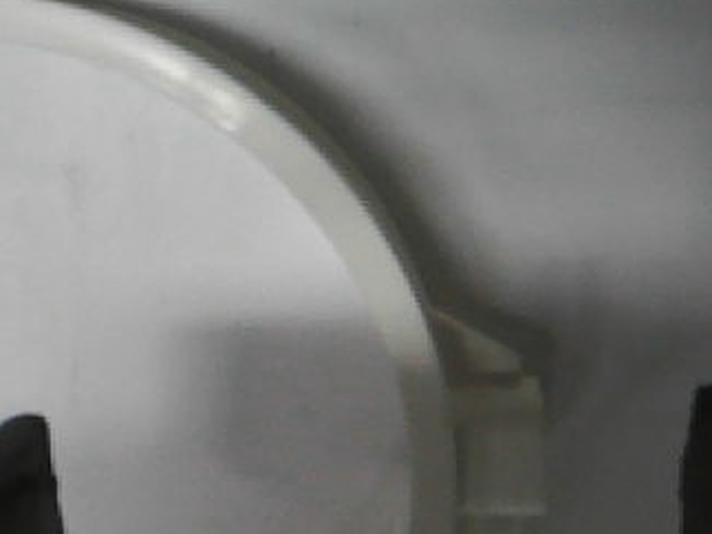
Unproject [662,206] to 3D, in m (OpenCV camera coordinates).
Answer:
(0.043, -0.008, 0.151)

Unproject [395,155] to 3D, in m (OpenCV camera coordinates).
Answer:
(0.006, -0.016, 0.150)

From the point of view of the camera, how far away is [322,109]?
149 mm

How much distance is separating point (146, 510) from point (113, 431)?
0.042 feet

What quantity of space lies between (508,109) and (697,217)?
3.0 centimetres

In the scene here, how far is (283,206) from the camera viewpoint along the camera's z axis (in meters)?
0.15

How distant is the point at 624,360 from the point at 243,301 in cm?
5.5

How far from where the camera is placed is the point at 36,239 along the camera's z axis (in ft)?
0.51

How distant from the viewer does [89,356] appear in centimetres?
15.8

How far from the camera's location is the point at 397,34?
14.7cm

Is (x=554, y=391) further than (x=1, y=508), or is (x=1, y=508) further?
(x=554, y=391)

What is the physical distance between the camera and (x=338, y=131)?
15.0 cm

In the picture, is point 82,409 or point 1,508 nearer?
point 1,508

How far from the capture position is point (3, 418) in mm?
160

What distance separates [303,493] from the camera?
0.16 metres

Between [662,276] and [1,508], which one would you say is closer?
[1,508]

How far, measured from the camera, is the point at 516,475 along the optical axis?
142 millimetres

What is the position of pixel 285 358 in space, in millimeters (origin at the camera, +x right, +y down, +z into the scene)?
(-10, 13, 157)

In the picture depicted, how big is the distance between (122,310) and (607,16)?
0.260 feet

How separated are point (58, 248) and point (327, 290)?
0.127ft
